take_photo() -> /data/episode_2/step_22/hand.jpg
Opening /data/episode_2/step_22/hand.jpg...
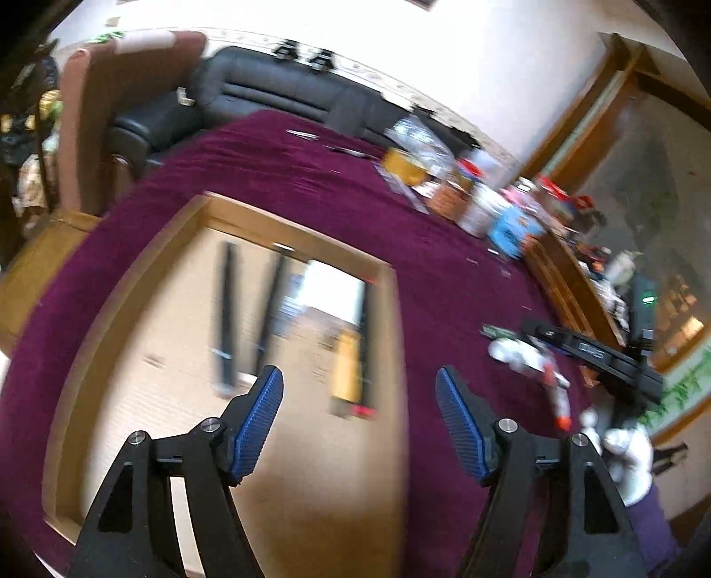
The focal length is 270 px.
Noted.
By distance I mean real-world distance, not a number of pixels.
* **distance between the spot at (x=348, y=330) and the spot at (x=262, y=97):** 1.419 m
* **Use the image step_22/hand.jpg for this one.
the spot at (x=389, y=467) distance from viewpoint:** 0.154 m
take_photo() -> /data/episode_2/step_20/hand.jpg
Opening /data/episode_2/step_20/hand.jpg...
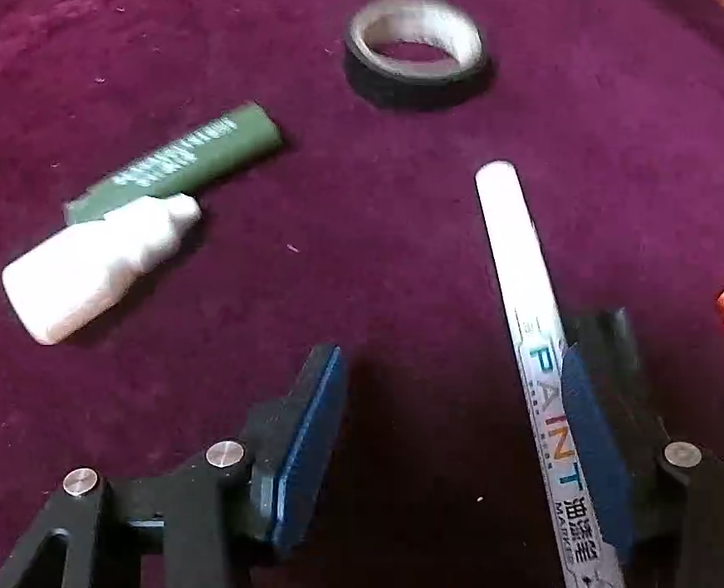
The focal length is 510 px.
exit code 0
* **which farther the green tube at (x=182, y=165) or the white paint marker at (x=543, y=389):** The green tube
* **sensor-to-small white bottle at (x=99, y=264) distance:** 0.139 m
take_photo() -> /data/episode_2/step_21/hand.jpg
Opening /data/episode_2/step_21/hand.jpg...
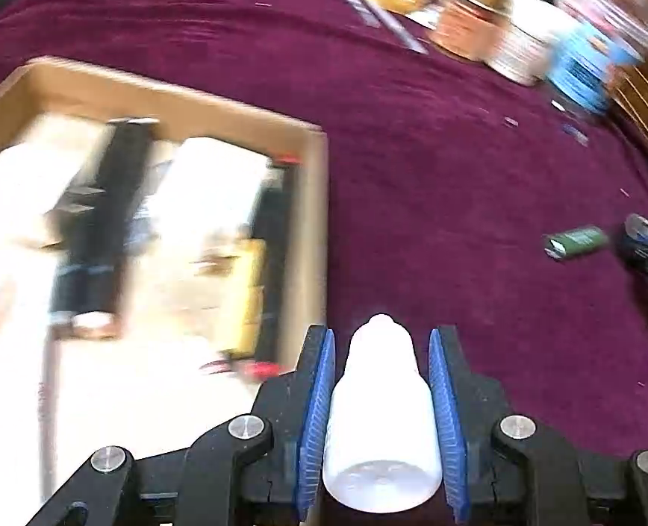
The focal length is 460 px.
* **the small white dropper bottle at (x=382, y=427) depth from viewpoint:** 0.084 m
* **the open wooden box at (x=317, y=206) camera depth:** 0.235 m
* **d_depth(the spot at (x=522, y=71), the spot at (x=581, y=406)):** 0.266 m
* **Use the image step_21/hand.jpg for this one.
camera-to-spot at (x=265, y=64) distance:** 0.368 m
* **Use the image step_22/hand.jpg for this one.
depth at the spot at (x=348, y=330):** 0.237 m
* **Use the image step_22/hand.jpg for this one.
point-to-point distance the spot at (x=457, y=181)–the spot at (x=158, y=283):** 0.526 m
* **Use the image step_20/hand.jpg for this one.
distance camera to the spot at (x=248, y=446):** 0.087 m
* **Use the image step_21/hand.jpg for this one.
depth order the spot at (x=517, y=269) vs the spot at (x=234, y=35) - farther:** The spot at (x=234, y=35)
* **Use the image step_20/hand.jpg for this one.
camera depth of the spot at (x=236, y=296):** 0.154 m
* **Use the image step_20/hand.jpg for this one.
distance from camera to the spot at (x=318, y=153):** 0.179 m
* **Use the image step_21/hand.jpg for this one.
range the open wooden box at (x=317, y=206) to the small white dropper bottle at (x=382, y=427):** 0.163 m
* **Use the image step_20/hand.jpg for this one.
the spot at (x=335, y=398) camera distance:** 0.110 m
